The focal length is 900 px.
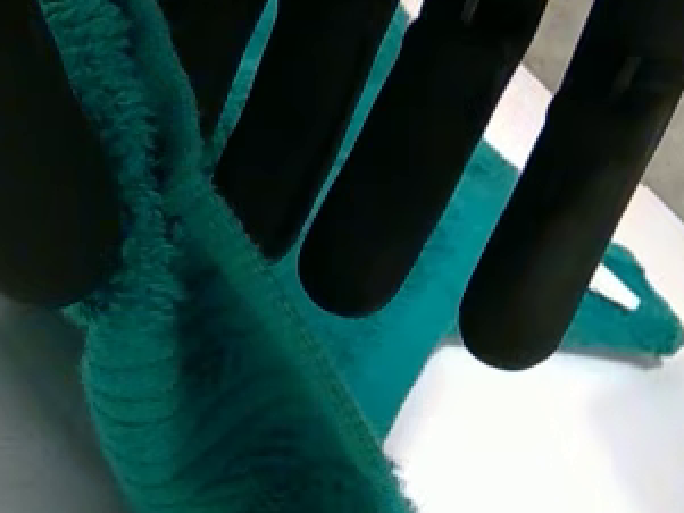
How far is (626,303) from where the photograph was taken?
1.331ft

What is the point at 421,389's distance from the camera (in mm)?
256

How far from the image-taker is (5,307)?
0.176 metres

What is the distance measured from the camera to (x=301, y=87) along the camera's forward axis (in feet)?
0.455

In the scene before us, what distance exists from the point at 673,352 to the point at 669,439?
73 millimetres

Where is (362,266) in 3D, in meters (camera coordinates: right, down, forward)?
(0.003, 0.002, 0.135)

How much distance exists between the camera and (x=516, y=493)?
249 mm

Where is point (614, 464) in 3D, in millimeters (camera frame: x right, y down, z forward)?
(89, 68, 299)

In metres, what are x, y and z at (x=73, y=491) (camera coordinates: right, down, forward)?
(-0.048, 0.042, 0.154)

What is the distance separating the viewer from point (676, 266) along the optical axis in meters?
0.534

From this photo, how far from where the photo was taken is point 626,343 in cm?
37.9

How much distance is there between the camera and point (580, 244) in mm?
127

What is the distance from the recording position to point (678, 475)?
326mm
